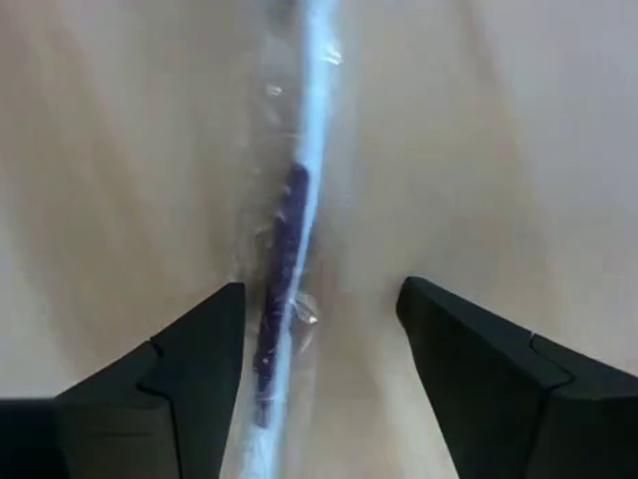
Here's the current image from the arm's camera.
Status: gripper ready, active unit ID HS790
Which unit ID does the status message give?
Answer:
HS790
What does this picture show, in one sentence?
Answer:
It shows a close-up of a slender, plastic-covered item lying between two gripper fingers on a light wood-look surface.
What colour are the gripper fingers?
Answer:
Black
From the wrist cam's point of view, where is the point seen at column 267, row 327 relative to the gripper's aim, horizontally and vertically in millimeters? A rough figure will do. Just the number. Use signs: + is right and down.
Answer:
[-17, +9]
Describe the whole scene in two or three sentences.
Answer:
A long, thin item in clear, shiny plastic lies on a pale surface that looks like wood. It has a light bluish-white strip and a dark purple section. Two black gripper fingers reach in from the lower left and lower right, one on each side of it.
